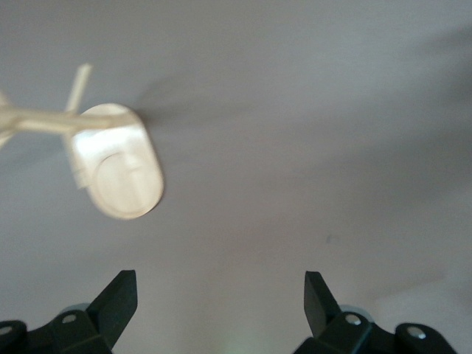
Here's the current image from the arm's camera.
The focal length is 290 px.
**How far am I from the rack near x=117, y=169, measured at the fingertips?
[A] 26.4 cm
[B] 43.8 cm**
B

